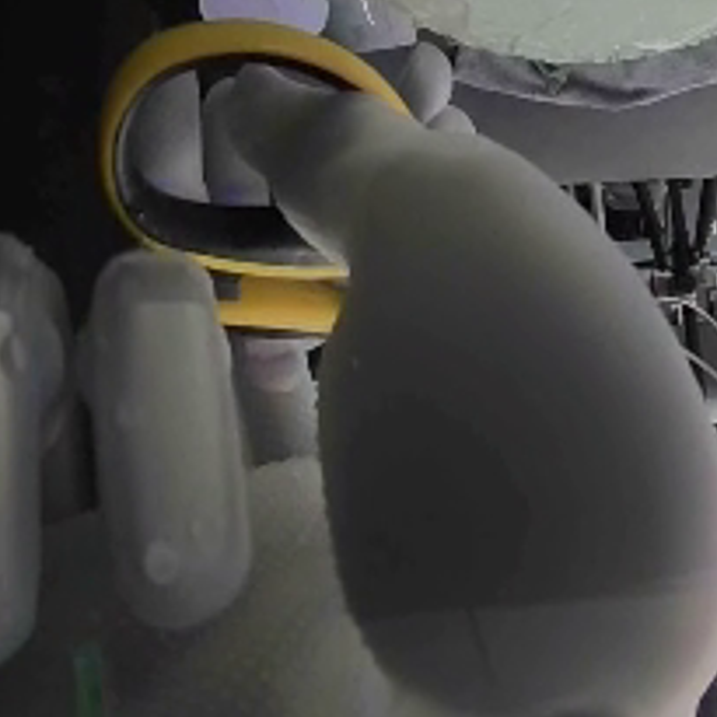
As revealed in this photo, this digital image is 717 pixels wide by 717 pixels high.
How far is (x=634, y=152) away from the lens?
0.485 meters

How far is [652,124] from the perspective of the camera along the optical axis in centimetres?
42.5

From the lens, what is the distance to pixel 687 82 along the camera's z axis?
33.3cm

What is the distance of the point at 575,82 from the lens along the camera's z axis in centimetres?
34.7

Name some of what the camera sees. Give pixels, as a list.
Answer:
- yellow-handled scissors (131,148)

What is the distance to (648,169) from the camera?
1.742 ft

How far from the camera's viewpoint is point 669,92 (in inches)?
13.79
